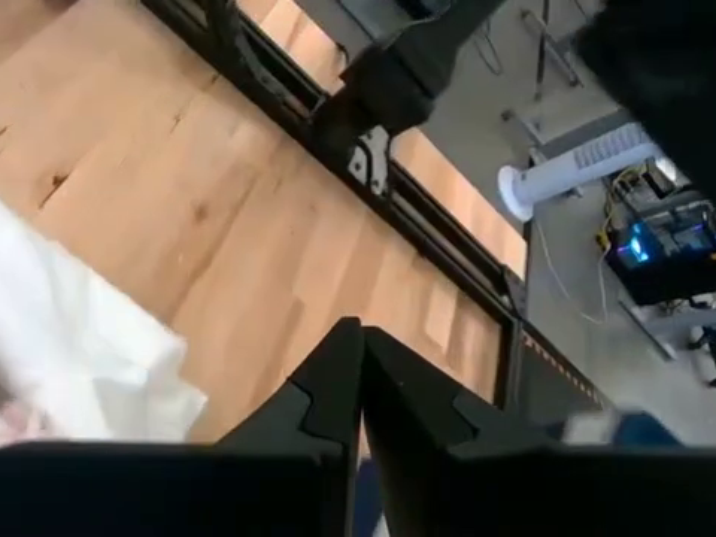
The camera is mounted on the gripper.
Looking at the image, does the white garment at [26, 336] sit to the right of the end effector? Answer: No
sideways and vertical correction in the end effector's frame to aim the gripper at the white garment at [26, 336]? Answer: The in-plane displacement from the gripper axis to the white garment at [26, 336] amounts to 154mm left and 63mm down.
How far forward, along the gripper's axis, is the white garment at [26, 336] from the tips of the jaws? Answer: The forward offset of the white garment at [26, 336] from the gripper's fingertips along the gripper's pointing direction is 124mm.
